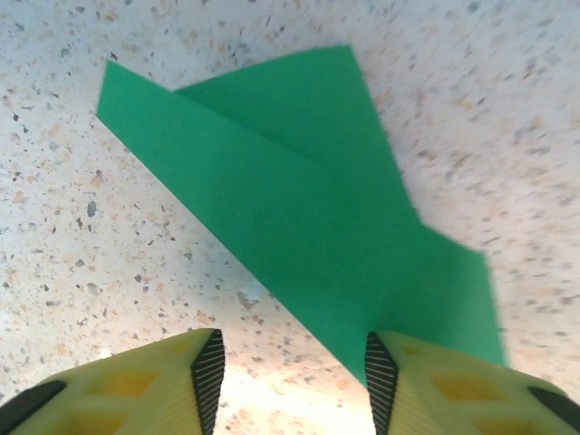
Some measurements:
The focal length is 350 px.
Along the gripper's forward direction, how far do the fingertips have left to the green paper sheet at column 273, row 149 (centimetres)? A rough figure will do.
Something like 5 cm.
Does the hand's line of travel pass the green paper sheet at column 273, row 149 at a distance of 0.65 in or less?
no
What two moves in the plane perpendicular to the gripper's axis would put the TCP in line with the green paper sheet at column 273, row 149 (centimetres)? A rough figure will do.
The gripper should go 1 cm left and 4 cm up.
